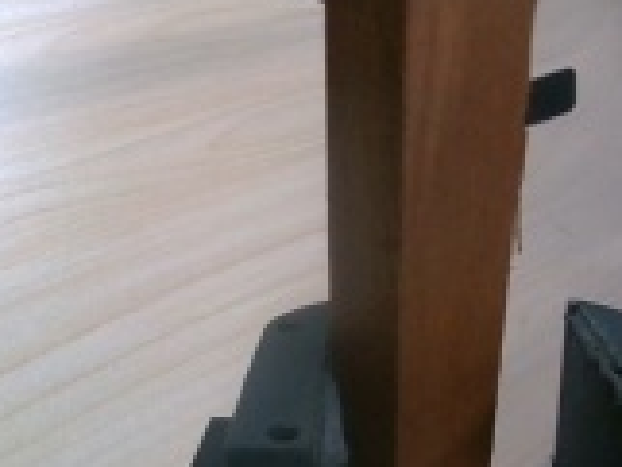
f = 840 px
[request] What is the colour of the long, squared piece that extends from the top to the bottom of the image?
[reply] The long, squared piece is reddish brown.
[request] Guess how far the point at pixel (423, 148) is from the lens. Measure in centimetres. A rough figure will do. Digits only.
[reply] 7
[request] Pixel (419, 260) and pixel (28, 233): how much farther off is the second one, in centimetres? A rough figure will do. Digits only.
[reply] 18
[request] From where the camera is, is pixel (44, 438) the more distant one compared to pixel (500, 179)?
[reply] Yes
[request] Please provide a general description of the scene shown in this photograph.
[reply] The photograph is a blurry close-up of a squared wooden bar rising through the frame, with dark gripper fingers at the bottom on either side of it. A small dark piece protrudes from behind the right side of the bar. The background is a pale surface with a wood-grain pattern.
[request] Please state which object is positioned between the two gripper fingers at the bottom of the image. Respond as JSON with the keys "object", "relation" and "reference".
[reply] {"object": "wooden bar", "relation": "between", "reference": "gripper fingers"}
